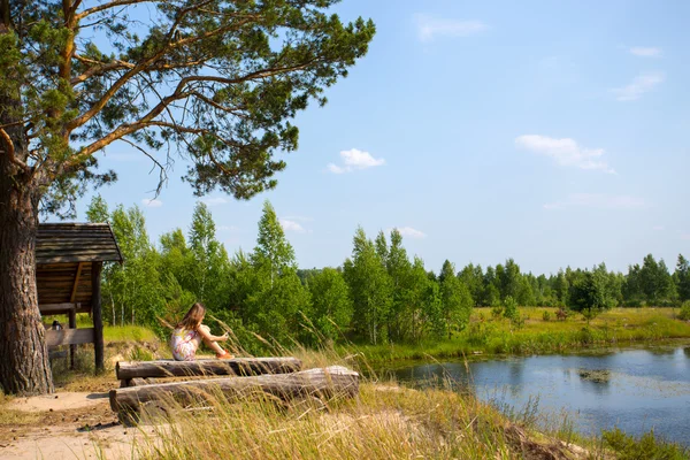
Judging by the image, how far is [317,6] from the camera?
1063cm

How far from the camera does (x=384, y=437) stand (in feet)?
11.8

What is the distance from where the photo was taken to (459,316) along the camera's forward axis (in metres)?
33.7

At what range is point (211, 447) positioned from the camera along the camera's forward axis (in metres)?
3.87

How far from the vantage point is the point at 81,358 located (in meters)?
14.4

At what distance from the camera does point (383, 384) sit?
24.4ft

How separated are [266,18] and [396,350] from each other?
23.6m

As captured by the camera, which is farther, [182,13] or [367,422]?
[182,13]

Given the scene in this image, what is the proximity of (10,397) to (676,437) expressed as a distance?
41.1 feet

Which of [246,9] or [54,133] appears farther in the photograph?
[246,9]

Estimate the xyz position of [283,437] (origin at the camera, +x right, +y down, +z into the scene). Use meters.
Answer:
(-0.40, 1.33, 3.75)

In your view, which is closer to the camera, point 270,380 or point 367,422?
point 367,422

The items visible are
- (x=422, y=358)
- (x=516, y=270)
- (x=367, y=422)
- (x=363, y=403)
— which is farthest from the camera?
(x=516, y=270)

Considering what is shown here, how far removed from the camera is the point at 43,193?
9.99m

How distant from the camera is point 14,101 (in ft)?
31.3

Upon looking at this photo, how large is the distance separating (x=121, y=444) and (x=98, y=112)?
7.76 m

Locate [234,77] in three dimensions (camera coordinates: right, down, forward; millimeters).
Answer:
(-2141, -2940, 11242)

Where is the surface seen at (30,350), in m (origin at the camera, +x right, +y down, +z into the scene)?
(-5.20, 1.99, 9.62)

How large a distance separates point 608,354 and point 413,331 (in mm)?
10249

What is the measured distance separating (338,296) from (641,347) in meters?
15.7

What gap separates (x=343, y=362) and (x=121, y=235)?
27914 millimetres

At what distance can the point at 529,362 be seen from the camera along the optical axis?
2548 cm

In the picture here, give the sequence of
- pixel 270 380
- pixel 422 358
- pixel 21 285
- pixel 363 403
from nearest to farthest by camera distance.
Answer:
pixel 363 403 → pixel 270 380 → pixel 21 285 → pixel 422 358
